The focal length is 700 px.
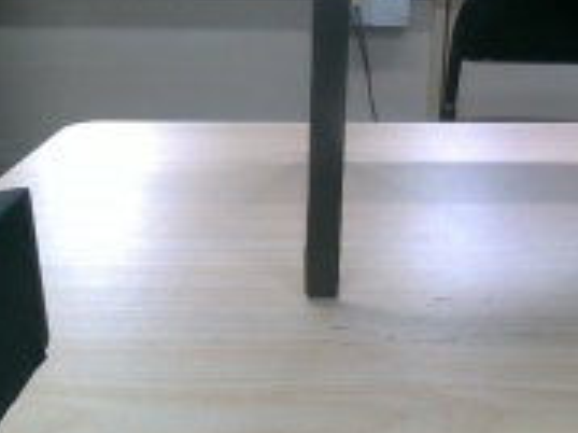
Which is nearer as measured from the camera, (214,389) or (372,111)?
(214,389)

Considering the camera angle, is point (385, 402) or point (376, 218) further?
point (376, 218)

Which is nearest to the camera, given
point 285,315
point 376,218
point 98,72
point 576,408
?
point 576,408

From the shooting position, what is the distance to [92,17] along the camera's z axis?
4.618 ft

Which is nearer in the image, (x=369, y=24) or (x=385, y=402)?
(x=385, y=402)

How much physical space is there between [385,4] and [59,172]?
3.604ft

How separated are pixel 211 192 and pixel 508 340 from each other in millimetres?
228

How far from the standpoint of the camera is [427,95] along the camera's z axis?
150.5cm

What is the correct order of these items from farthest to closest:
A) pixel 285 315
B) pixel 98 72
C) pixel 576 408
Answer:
pixel 98 72
pixel 285 315
pixel 576 408

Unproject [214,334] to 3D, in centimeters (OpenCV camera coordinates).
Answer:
(-3.0, 4.7, 29.1)

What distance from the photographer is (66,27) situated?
141.4 centimetres

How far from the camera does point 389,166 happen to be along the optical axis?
0.488 metres

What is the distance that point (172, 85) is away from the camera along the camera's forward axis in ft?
4.771

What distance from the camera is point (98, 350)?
0.915 feet

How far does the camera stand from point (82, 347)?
282 mm

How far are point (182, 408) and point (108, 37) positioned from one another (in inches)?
50.96

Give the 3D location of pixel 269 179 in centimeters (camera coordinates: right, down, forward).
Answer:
(-1.3, -2.6, 47.3)

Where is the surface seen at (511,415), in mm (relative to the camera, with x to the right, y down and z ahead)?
(75, 66, 238)

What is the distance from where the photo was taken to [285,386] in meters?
0.257

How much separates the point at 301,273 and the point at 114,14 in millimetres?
1204

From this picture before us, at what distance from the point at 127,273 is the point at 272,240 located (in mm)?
79

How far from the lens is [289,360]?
0.897 ft

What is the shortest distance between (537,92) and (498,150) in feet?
3.259
